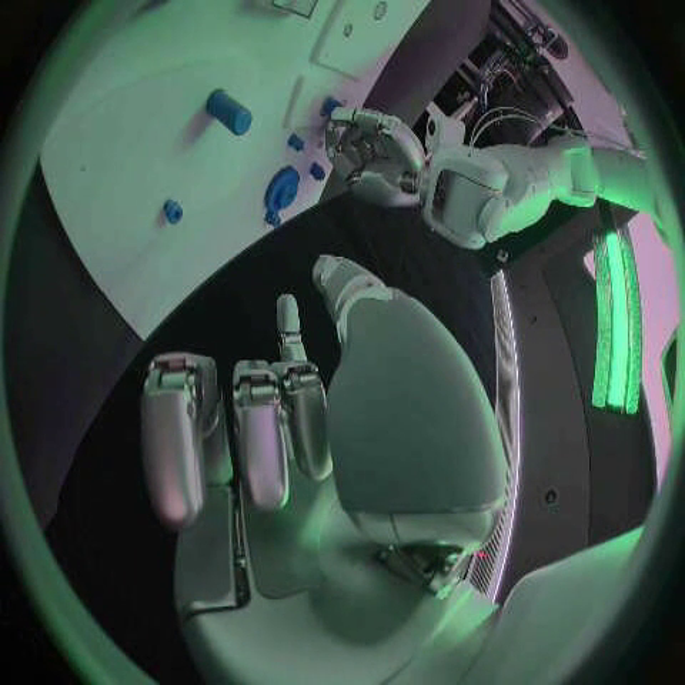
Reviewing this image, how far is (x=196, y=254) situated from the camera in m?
0.187

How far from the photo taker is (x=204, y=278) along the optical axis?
23.4cm

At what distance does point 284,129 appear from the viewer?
0.164m

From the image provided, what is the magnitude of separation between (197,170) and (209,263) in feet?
0.400

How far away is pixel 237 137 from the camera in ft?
0.416

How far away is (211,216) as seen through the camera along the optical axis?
0.561 feet

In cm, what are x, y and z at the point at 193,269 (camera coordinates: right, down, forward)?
(-18.1, -7.3, 19.8)

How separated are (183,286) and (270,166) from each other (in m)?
0.164

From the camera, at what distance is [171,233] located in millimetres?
135

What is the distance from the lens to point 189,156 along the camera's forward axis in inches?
3.90

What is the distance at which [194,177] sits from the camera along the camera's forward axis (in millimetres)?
119

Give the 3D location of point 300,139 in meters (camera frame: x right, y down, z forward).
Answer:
(-0.046, -0.201, 0.188)

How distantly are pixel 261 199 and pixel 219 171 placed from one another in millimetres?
95

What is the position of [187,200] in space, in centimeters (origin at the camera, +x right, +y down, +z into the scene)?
(-13.8, -10.4, 12.9)

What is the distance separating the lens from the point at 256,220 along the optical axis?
10.02 inches

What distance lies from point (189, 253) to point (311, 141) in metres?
0.203
